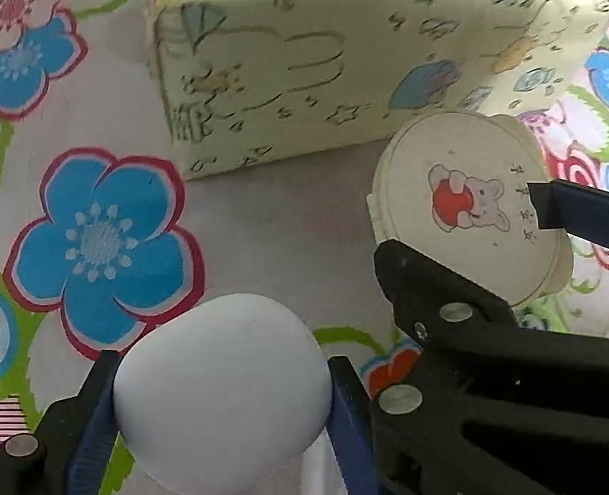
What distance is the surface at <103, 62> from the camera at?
Roughly 19.6 centimeters.
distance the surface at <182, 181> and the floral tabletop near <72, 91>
Roughly 8.0 centimeters.
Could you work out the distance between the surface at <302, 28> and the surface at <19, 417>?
Roughly 17.4 centimeters.
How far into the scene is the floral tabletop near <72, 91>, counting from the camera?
Roughly 18.8 centimeters.
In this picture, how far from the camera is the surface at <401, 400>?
Roughly 7.1 centimeters.
